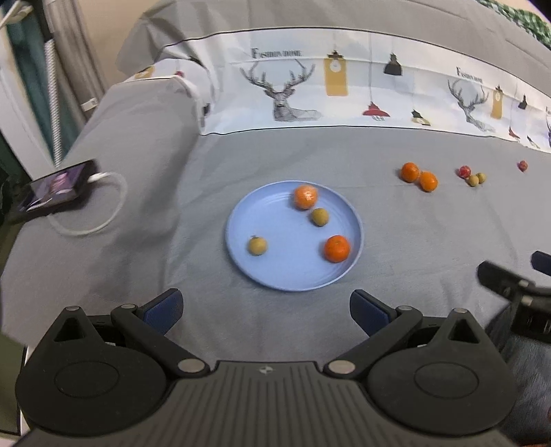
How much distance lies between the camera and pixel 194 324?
0.305 m

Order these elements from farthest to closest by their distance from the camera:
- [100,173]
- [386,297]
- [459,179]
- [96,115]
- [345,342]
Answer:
1. [459,179]
2. [96,115]
3. [386,297]
4. [345,342]
5. [100,173]

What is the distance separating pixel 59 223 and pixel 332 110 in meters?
0.637

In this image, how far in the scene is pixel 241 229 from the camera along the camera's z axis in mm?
387

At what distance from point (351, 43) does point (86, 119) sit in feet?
2.788

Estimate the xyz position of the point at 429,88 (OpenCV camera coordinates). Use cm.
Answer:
(47.4, -41.7, 56.0)

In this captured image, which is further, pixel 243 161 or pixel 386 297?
pixel 243 161

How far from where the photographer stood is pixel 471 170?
45.9 centimetres

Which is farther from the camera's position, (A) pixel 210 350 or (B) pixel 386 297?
(B) pixel 386 297

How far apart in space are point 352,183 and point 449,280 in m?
0.245

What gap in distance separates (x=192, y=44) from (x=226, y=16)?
11.6 cm

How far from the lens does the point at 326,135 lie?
54.7cm

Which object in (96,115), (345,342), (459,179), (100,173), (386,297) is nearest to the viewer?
(100,173)

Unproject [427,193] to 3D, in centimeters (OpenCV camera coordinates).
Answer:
(30.9, -7.0, 42.6)

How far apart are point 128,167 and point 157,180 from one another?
48mm

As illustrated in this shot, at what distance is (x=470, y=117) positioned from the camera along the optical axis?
0.576m

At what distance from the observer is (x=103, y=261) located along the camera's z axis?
0.226 metres

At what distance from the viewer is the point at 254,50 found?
0.541 m

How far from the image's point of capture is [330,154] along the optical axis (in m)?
0.503

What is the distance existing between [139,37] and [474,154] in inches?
38.36

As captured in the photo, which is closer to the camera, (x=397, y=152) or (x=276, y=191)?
(x=276, y=191)

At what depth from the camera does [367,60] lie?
54.0 centimetres

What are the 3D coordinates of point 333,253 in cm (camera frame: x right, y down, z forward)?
(8.9, 3.3, 34.1)
